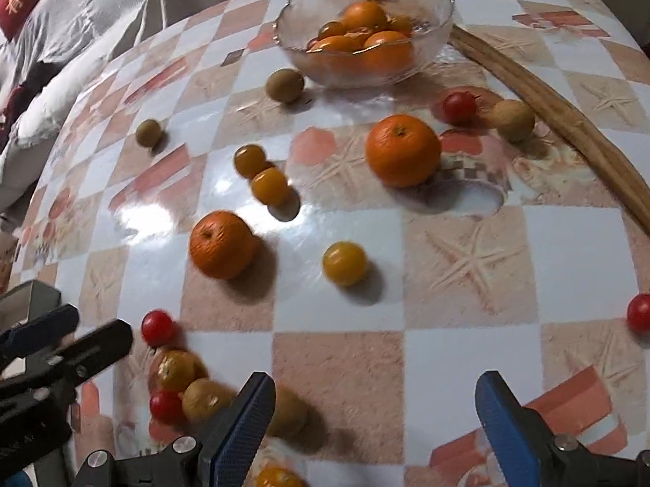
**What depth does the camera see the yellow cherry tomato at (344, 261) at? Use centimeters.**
14.7

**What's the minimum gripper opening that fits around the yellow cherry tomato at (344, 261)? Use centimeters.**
2.0

